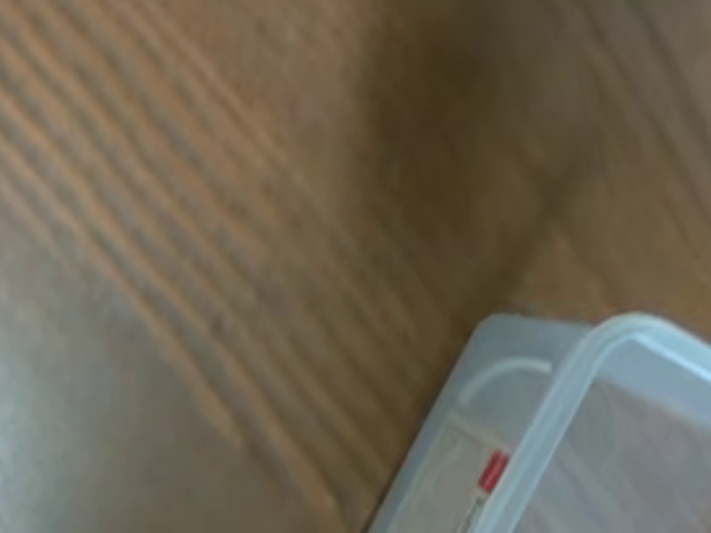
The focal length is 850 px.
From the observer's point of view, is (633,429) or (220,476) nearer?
(220,476)

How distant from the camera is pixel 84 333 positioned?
28.2 cm

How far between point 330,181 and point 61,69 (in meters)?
0.093

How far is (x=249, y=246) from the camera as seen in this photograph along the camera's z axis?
294 millimetres

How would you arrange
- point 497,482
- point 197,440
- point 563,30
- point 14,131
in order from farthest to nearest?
point 563,30
point 197,440
point 14,131
point 497,482

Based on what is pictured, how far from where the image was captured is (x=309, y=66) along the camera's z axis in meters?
0.296

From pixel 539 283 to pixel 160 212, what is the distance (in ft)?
0.465

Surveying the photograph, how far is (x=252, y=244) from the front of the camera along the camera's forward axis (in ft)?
0.964

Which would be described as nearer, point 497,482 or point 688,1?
point 497,482

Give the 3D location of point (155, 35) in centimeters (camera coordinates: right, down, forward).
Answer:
(-6.4, -7.4, 28.2)

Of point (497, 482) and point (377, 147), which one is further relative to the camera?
point (377, 147)

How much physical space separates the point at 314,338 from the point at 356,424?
0.117 ft

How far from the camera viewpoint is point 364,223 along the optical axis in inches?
11.96

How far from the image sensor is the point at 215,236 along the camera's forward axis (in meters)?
0.291

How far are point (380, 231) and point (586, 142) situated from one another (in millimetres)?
90

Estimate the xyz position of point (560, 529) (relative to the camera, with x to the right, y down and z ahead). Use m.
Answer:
(0.083, 0.106, 0.333)

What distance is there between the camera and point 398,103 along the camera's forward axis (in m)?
0.305

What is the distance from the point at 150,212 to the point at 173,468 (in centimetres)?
8.7

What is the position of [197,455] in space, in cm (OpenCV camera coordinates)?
(-5.4, 6.5, 29.3)

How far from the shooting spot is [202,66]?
28.7cm

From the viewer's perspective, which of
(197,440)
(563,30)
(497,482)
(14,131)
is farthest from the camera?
(563,30)

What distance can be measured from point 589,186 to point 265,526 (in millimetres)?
176

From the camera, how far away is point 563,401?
0.220 m
